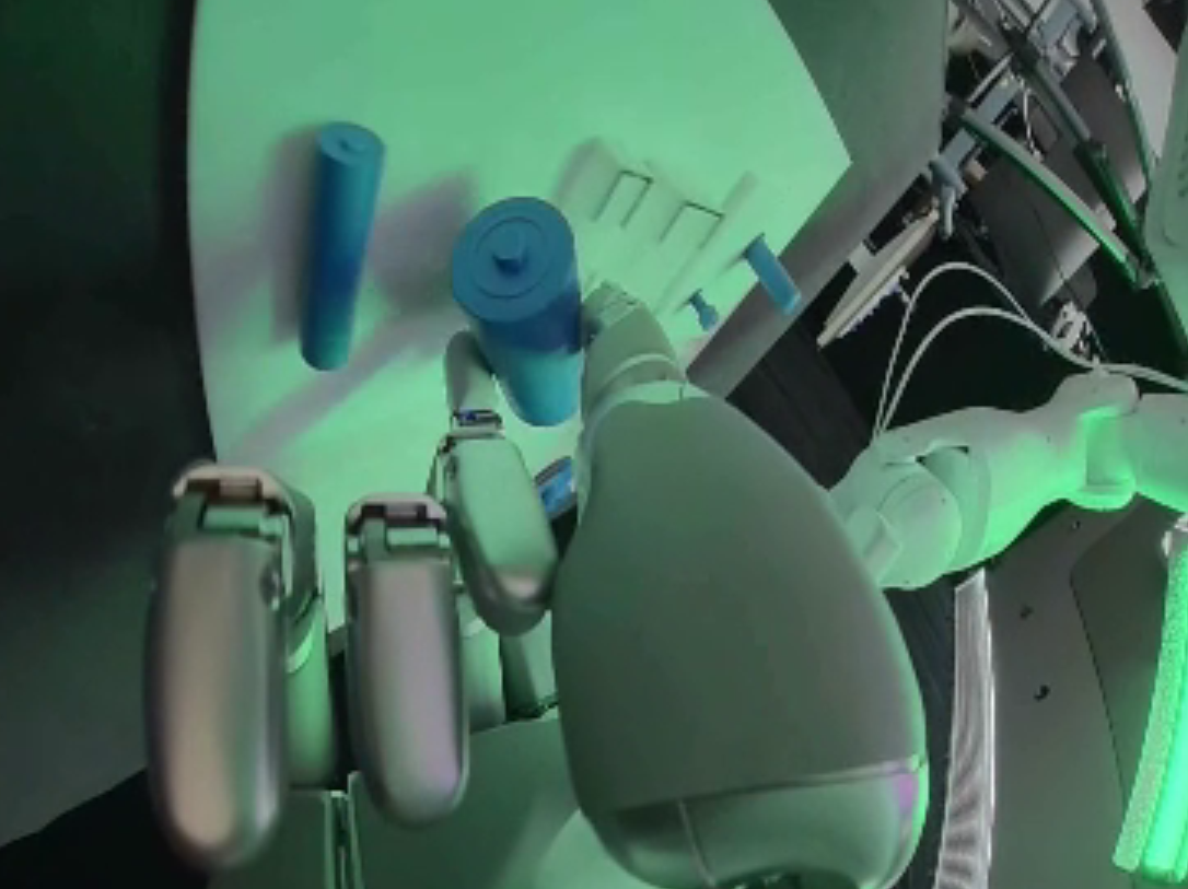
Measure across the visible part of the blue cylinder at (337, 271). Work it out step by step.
Actual span ≈ 4.9 cm
Opposite edges: (327, 370), (352, 125)
Span in pixels = √((352 - 327)² + (370 - 125)²) = 246 px
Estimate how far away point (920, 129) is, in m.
0.34
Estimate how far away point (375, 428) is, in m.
0.17
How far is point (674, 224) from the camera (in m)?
0.16
